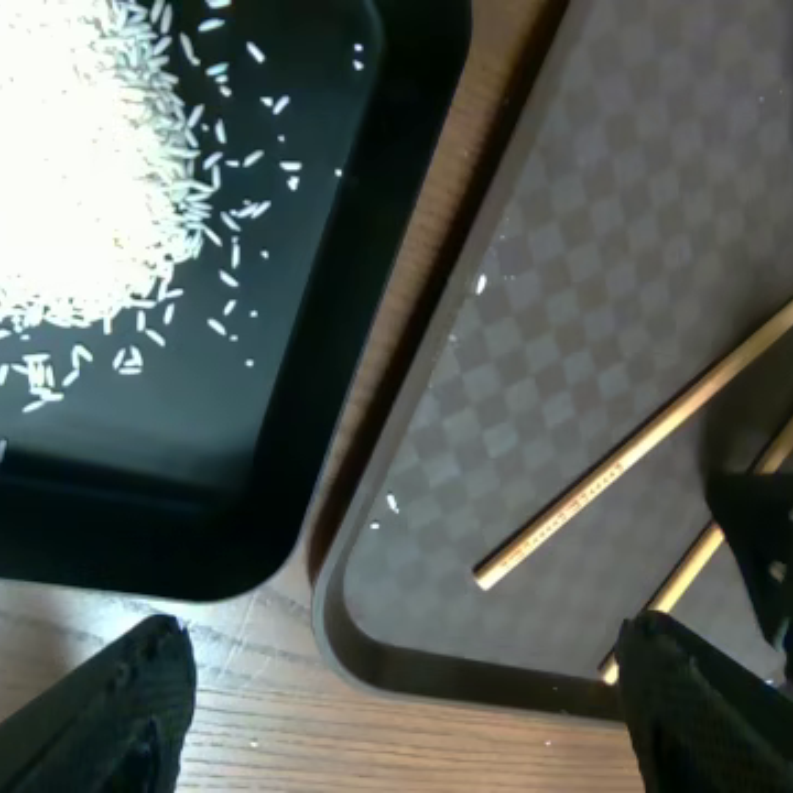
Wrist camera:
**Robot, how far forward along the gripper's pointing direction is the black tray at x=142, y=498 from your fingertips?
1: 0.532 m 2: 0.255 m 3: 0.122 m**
3

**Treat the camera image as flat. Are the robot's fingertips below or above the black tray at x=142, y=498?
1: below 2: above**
1

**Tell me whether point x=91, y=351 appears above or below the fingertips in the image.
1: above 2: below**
1

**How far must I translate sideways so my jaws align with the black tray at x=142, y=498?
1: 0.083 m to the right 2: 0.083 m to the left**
2

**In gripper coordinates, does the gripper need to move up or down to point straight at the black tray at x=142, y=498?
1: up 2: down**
2

